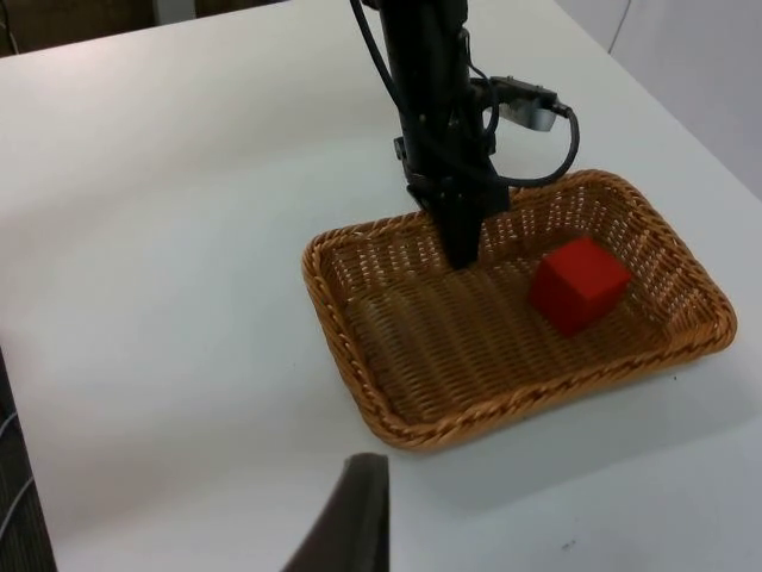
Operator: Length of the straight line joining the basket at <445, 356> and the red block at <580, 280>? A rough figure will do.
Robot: 12 cm
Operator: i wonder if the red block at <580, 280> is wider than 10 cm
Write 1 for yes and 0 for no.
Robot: 0
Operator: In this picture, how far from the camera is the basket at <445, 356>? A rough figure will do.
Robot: 56 cm
